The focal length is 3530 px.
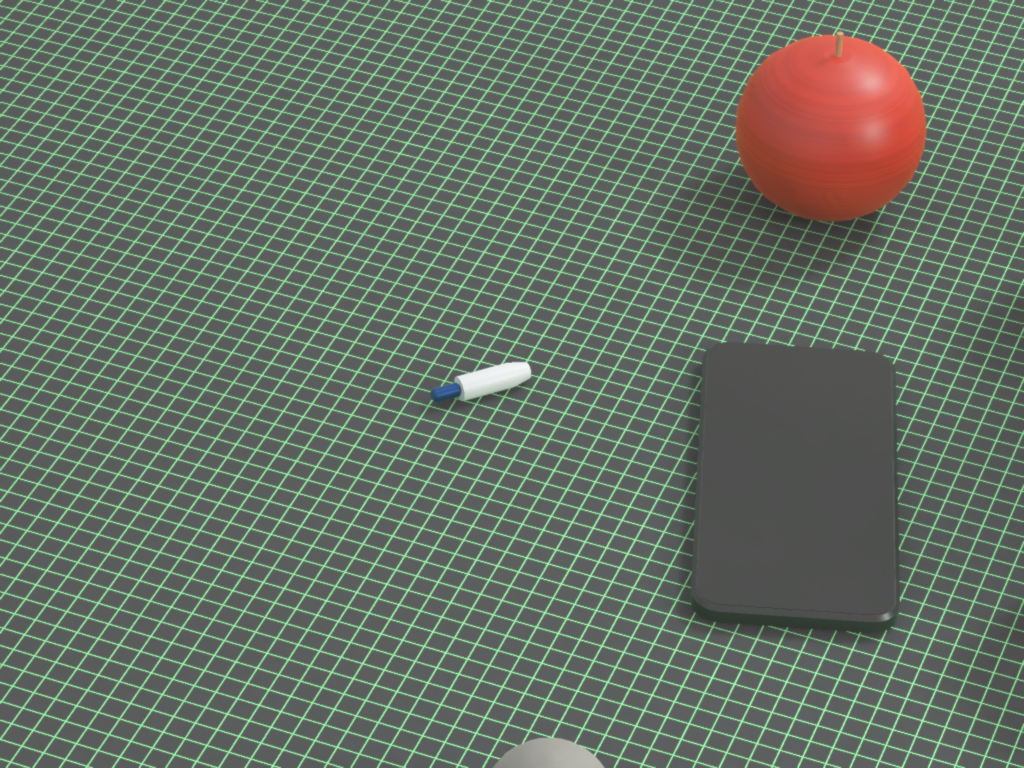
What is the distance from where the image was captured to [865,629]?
1.219 metres

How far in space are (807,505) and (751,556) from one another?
0.115ft

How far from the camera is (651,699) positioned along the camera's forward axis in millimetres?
1194

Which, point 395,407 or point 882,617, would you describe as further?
point 395,407

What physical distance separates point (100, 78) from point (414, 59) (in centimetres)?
13.2

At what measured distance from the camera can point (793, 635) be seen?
1.220 metres

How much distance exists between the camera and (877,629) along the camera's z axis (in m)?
1.219

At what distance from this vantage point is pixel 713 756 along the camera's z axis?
1173 mm

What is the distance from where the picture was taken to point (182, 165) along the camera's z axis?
1425 mm

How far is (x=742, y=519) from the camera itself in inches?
49.36

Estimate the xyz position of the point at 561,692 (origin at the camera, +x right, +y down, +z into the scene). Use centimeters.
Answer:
(1.7, 10.4, 119.5)

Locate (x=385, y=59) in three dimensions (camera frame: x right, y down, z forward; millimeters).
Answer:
(-53, -137, 1488)

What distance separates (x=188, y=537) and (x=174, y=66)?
0.297m

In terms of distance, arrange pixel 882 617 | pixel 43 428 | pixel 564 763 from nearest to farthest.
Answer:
pixel 564 763 → pixel 882 617 → pixel 43 428

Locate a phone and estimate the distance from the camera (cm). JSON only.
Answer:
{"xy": [797, 489], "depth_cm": 126.7}

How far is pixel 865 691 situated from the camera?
3.935 ft

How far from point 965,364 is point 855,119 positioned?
105 mm
